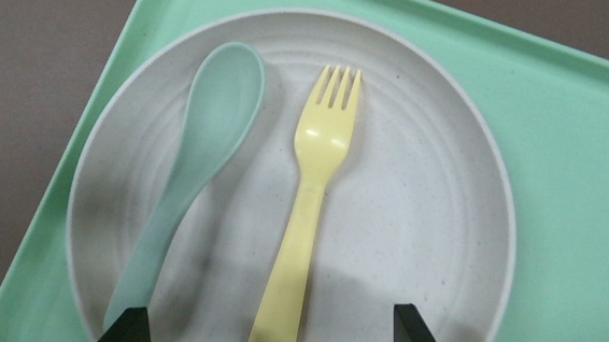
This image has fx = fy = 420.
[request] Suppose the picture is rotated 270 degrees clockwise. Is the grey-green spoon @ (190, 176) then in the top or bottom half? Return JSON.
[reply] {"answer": "bottom"}
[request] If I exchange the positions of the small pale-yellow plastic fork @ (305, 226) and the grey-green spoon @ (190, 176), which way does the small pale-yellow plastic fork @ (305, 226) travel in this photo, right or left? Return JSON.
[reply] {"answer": "left"}
